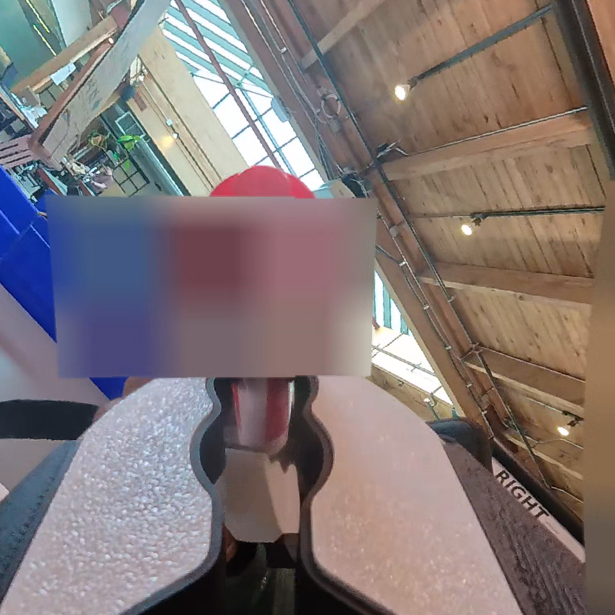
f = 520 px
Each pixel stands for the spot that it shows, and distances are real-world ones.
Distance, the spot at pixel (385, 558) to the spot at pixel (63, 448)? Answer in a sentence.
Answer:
I'd say 5.9 cm.
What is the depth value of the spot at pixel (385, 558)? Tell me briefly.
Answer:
Roughly 6.9 cm from the viewpoint.
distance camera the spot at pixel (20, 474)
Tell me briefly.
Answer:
Close to 30.9 cm.
